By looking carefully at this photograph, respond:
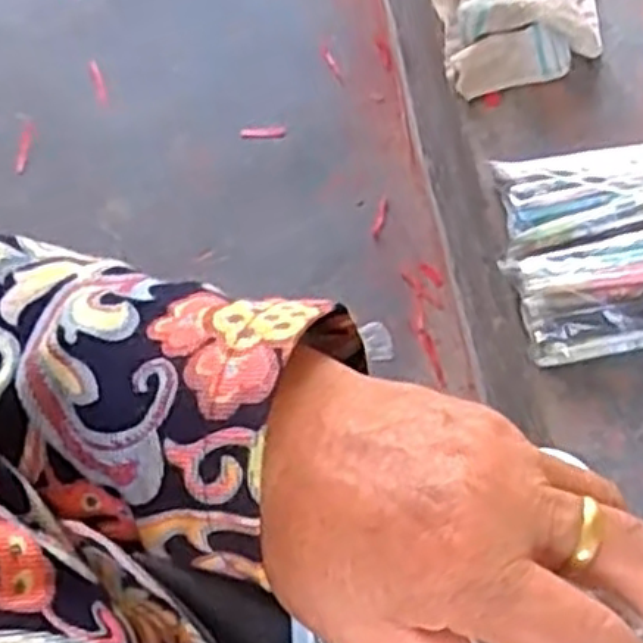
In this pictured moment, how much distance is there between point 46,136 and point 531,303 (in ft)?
2.02

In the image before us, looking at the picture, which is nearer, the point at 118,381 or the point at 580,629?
the point at 580,629

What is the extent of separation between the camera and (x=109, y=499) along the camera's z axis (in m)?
0.27

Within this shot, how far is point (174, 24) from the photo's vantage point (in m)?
1.10

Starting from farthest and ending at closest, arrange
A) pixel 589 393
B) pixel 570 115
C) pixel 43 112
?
pixel 43 112 > pixel 570 115 > pixel 589 393

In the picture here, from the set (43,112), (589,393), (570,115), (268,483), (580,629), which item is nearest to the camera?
(580,629)

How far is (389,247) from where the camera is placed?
3.242ft

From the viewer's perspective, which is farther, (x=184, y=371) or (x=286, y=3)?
(x=286, y=3)

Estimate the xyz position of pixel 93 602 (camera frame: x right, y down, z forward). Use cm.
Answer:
(-6.1, 7.6, 24.4)

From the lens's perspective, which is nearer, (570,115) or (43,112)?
(570,115)

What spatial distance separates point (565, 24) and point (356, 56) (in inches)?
12.68

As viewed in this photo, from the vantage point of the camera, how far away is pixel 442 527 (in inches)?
8.79

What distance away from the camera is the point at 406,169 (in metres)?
1.00

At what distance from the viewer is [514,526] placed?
22.6 centimetres

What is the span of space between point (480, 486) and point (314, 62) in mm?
911

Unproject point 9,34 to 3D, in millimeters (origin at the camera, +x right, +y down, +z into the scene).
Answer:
(-362, -334, 1088)

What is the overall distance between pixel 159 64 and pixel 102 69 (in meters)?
0.07

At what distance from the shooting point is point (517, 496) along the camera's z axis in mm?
229

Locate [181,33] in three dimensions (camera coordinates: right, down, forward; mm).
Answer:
(-165, -342, 1095)

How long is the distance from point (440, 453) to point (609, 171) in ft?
1.89

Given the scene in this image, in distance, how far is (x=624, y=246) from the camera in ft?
2.35

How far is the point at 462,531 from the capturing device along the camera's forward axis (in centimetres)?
22.2

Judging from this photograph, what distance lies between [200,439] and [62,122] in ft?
2.92
